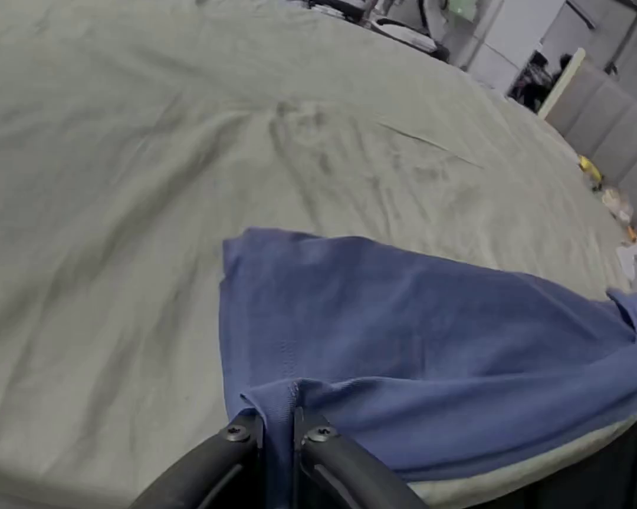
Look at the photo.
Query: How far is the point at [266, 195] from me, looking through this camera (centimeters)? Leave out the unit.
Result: 29.2
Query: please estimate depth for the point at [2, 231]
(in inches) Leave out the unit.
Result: 7.2
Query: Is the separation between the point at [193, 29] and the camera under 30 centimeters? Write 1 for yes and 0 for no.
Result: 0
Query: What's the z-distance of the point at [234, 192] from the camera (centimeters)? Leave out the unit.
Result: 28.2
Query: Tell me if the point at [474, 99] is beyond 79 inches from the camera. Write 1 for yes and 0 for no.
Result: 0
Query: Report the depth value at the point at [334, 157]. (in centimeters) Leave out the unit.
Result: 36.8
